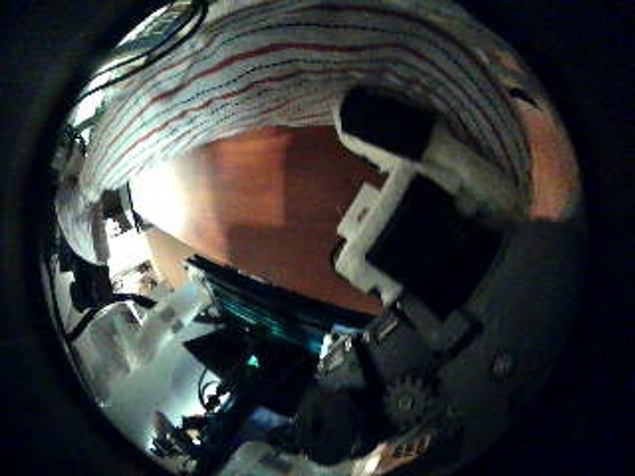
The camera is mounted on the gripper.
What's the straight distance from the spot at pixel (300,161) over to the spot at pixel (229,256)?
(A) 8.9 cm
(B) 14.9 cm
(B) 14.9 cm
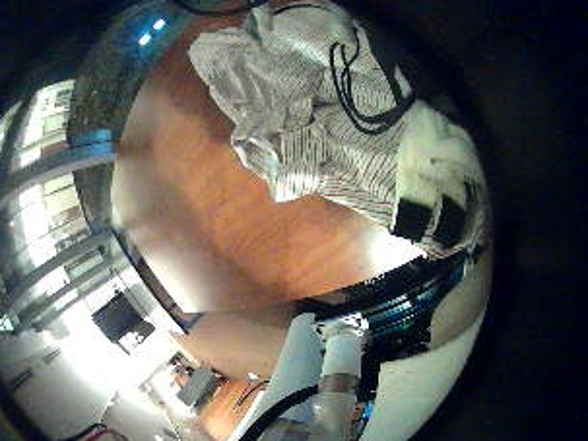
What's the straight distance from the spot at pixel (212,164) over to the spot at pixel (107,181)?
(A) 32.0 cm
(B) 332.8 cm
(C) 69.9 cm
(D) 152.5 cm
(D) 152.5 cm
